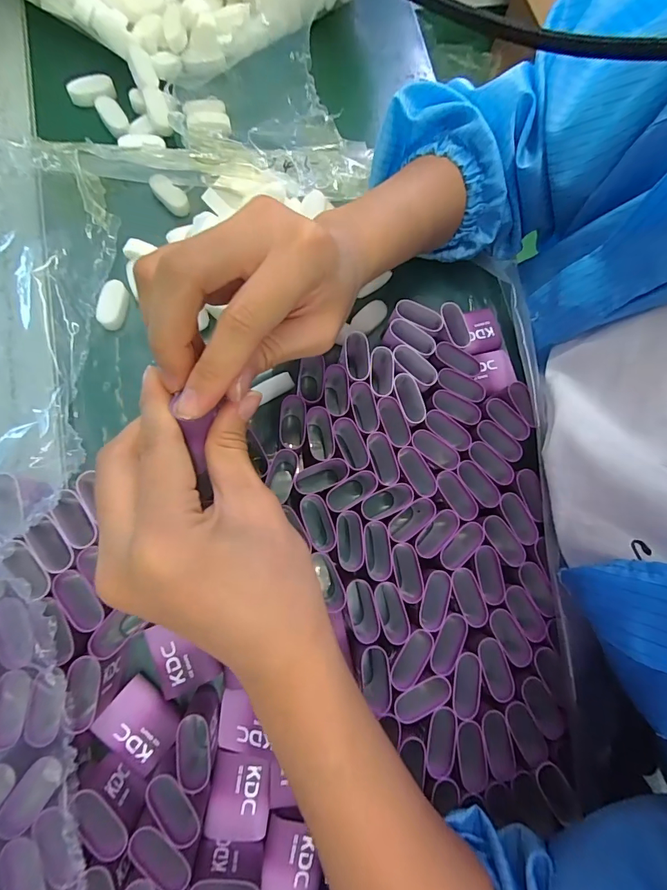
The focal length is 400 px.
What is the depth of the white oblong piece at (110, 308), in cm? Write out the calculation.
Endpoints: (119, 280), (106, 330)
Actual size ≈ 3.6 cm
Size in the image = √((119 - 106)² + (330 - 280)²) = 52 px
Depth = focal length × actual size / size in the image = 400 × 3.6 / 52 = 27.7 cm
